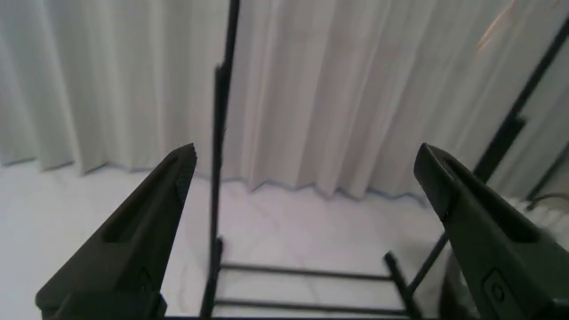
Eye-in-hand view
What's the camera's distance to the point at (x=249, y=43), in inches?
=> Approximately 46.6 in.
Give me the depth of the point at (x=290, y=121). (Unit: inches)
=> 54.7 in or so.
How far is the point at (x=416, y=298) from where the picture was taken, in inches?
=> 43.1 in from the camera.
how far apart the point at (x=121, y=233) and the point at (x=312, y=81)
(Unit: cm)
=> 121.2 cm or so.
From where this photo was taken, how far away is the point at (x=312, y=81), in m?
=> It's about 1.265 m away.
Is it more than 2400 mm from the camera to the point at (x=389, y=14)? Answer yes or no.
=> no
